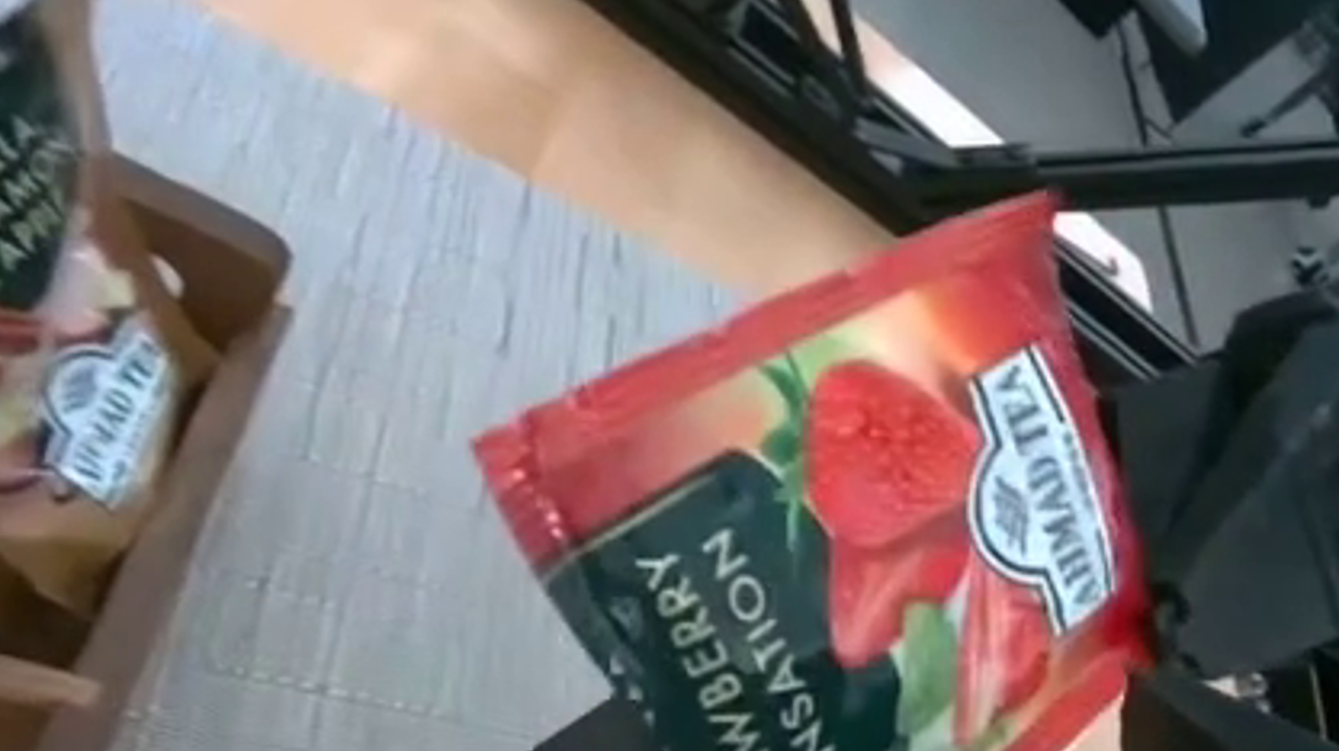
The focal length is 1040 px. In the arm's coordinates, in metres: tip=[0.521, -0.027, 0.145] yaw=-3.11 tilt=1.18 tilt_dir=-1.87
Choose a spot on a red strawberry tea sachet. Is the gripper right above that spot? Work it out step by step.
Red strawberry tea sachet: pixel (839, 604)
Spot straight below the gripper: (892, 700)
Gap right in the picture ≈ -0.011 m
Gap up in the picture ≈ 0.004 m
Picture right, in the arm's axes = (cos(yaw), sin(yaw)) = (cos(-3.11), sin(-3.11)) = (-1.000, -0.032)
Picture up, in the arm's axes = (-sin(yaw), cos(yaw)) = (0.032, -1.000)
Move = gap right × picture right + gap up × picture up = -0.011 × (-1.000, -0.032) + 0.004 × (0.032, -1.000) = (0.011, -0.004) m
Goal = tip + move = (0.521, -0.027) + (0.011, -0.004) = (0.532, -0.031) m
Distance to move = √(0.011² + (-0.004)²) = 0.012 m
Lined up (within 0.02 m)? 0.012 < 0.02, so yes
